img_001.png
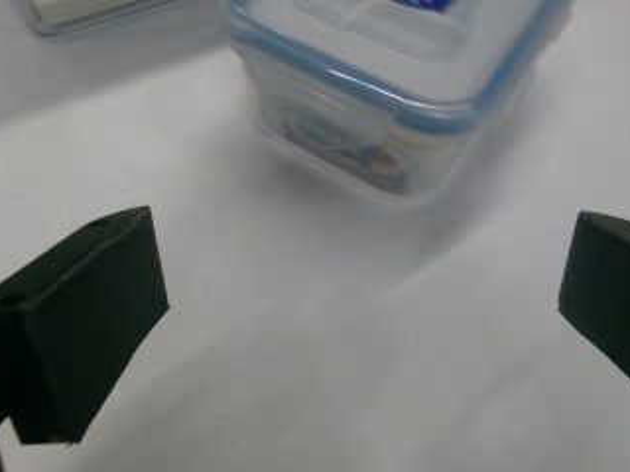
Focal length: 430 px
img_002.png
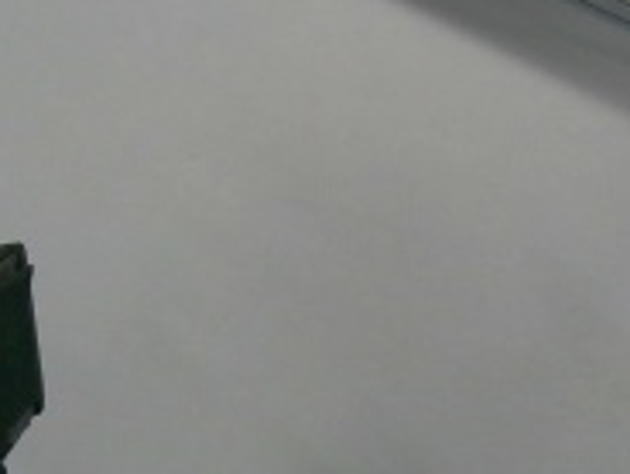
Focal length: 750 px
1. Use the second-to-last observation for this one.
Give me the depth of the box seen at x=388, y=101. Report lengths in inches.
4.5 in
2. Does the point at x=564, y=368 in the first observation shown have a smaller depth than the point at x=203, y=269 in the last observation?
yes
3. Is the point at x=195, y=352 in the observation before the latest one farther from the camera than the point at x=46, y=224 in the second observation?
no
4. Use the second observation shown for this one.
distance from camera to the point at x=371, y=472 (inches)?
6.4 in
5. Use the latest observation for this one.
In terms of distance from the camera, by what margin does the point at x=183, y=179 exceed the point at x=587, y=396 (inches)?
1.4 in
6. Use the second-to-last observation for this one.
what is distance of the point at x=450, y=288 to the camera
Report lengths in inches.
5.5 in
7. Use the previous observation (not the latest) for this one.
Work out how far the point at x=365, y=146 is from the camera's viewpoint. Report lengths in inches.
5.5 in
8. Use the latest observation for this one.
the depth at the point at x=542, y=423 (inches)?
6.7 in
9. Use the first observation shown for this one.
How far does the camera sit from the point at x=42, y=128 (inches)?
6.6 in
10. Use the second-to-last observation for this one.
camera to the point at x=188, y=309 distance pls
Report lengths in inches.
5.2 in
